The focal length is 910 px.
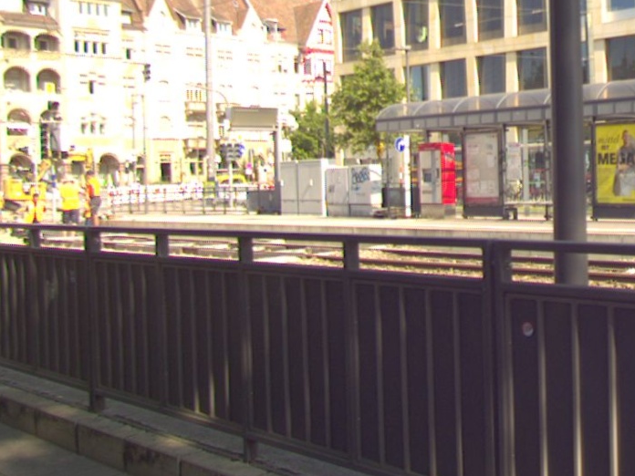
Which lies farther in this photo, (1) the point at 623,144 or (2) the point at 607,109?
(1) the point at 623,144

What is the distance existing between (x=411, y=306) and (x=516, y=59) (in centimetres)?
3908

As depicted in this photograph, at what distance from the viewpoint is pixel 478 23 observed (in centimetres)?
4658

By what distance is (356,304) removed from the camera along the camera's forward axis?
806 centimetres

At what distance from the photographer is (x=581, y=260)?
15.3 metres

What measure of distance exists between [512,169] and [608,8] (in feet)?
72.4

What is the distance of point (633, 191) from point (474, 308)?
43.2 ft

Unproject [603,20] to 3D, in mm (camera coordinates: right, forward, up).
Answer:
(13203, 40023, 9775)

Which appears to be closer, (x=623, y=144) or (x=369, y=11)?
(x=623, y=144)

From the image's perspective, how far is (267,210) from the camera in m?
31.6

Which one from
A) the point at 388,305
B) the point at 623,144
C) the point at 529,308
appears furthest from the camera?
the point at 623,144

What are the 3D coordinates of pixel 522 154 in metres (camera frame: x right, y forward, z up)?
(5.01, 21.59, 1.96)

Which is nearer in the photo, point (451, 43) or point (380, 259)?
point (380, 259)

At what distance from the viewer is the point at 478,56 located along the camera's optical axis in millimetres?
46031

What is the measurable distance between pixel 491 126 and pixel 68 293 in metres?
15.9

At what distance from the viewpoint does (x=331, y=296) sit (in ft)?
28.2

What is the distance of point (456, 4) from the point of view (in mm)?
47594

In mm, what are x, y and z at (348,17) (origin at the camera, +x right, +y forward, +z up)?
(1976, 54326, 12814)

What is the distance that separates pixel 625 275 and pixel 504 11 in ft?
115

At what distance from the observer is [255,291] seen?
9.46m

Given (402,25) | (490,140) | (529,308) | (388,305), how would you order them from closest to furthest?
(529,308) < (388,305) < (490,140) < (402,25)

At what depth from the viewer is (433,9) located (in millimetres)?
48511

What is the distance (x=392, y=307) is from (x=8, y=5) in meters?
83.7
